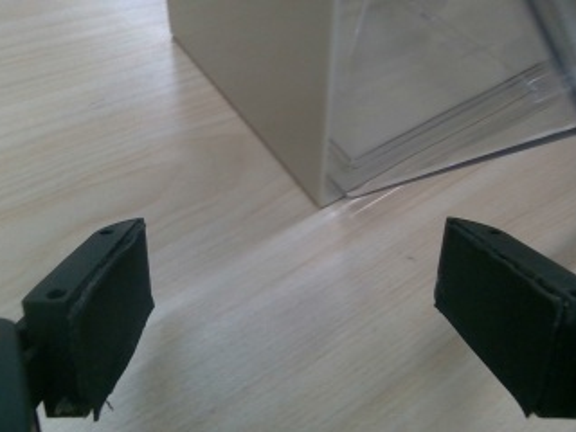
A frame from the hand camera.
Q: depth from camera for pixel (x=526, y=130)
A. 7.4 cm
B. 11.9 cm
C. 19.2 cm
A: C.
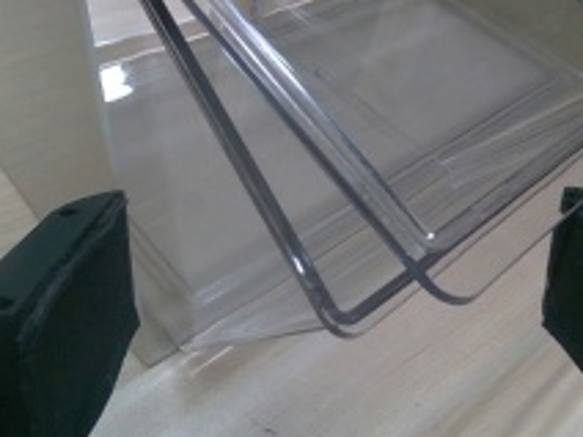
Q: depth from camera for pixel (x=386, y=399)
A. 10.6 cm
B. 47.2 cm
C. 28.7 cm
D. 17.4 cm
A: D.
